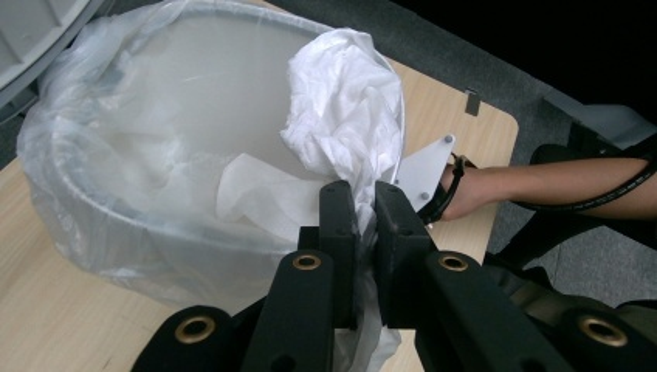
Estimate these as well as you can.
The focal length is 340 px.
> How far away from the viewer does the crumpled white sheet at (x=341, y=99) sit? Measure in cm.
11.8cm
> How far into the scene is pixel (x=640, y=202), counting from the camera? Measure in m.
0.397m
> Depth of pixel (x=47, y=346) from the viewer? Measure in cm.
34.6cm
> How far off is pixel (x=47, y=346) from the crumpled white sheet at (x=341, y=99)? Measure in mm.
422mm
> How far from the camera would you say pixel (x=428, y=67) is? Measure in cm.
144.3cm
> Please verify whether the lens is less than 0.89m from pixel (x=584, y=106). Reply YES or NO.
NO
